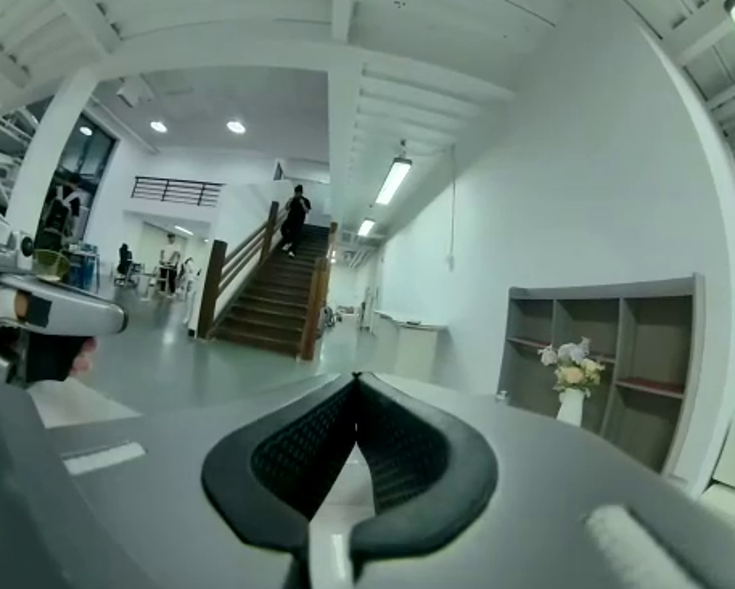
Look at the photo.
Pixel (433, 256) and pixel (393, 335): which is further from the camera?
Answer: pixel (433, 256)
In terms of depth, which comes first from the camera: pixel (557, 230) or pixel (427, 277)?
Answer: pixel (557, 230)
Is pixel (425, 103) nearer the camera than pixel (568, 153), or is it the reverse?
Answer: pixel (568, 153)
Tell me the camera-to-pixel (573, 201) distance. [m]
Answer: 0.90 meters
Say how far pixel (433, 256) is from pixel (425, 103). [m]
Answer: 1.55 meters
